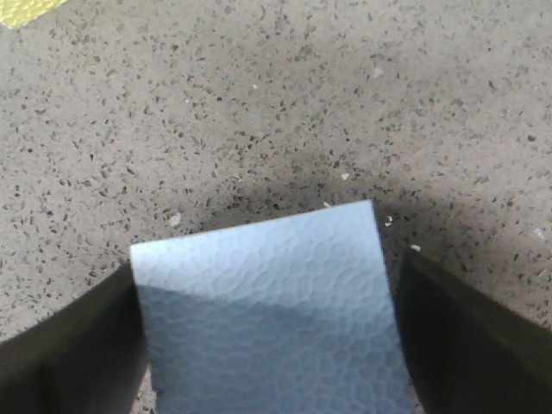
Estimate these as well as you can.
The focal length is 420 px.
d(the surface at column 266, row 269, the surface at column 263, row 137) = 0.076 m
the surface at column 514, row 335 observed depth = 0.072 m
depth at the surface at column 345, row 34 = 0.170 m
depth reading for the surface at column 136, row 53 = 0.170 m
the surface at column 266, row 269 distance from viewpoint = 0.101 m
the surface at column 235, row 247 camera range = 0.102 m
